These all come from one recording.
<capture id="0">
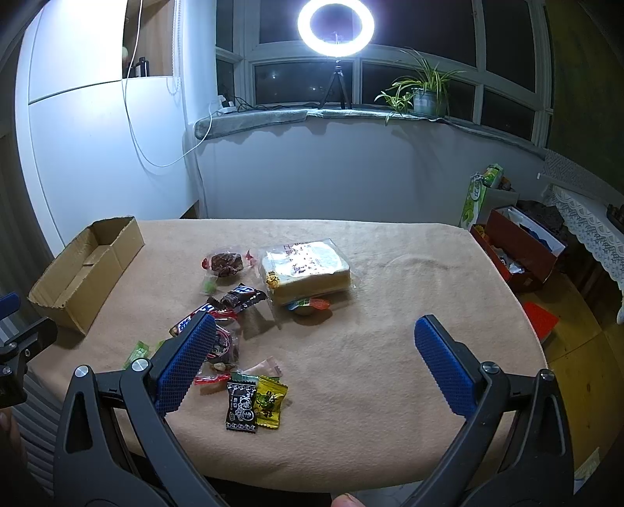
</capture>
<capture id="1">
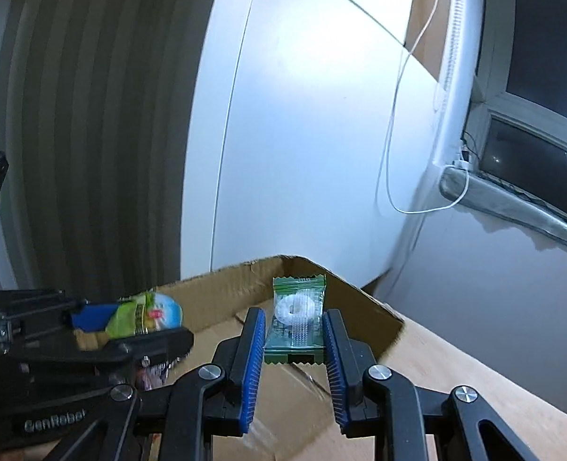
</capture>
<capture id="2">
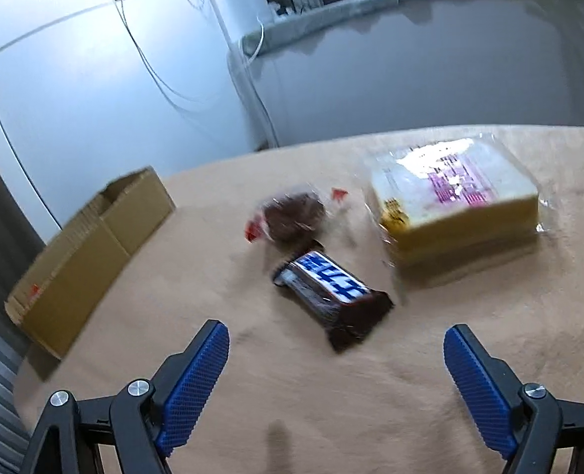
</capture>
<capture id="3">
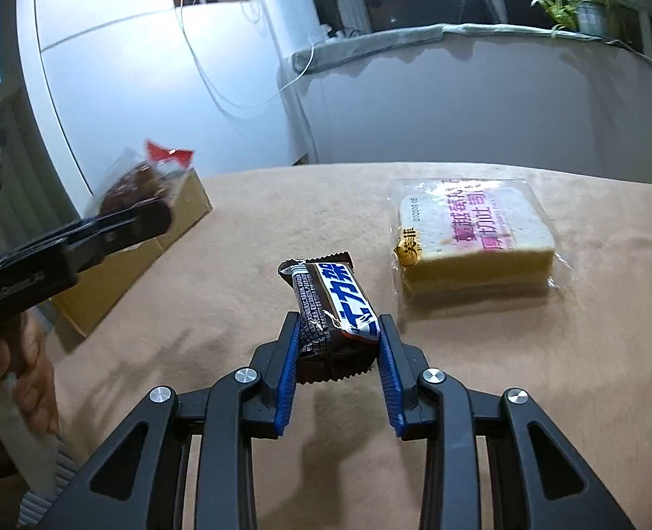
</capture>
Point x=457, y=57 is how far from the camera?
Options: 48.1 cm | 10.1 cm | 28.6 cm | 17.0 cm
48.1 cm
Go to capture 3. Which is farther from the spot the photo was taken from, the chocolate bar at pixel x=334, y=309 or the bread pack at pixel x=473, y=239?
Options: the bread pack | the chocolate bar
the bread pack
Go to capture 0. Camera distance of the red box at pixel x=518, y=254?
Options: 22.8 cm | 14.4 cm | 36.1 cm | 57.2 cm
57.2 cm
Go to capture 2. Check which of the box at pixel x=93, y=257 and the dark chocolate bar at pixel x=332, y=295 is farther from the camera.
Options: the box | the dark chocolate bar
the box
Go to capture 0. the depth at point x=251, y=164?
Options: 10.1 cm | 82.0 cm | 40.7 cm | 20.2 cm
82.0 cm
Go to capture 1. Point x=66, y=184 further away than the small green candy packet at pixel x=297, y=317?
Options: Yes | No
Yes
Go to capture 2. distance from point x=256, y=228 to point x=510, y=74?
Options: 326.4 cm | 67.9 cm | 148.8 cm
67.9 cm
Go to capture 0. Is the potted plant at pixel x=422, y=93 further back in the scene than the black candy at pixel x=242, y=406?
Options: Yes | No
Yes
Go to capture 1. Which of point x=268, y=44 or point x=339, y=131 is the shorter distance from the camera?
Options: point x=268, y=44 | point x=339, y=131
point x=268, y=44
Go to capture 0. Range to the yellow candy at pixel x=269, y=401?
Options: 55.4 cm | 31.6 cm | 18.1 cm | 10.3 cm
18.1 cm
